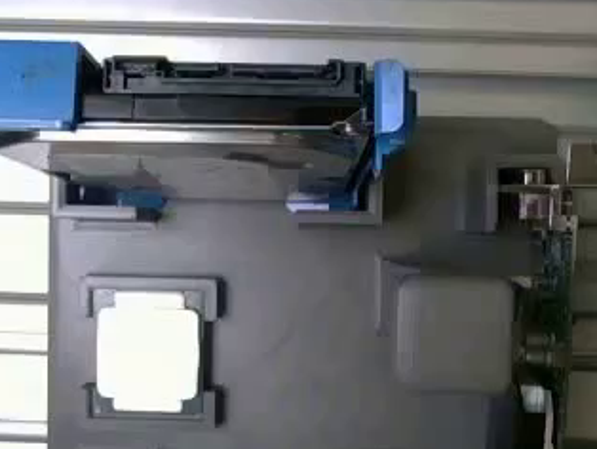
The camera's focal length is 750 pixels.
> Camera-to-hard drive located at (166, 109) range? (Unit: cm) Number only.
17.3
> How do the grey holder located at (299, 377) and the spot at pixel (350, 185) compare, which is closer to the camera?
spot at pixel (350, 185)
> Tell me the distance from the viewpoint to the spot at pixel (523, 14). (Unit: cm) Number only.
32.9
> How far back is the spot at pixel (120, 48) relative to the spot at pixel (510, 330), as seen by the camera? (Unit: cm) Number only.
15.2
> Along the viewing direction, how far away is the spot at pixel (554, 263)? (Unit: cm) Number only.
24.8
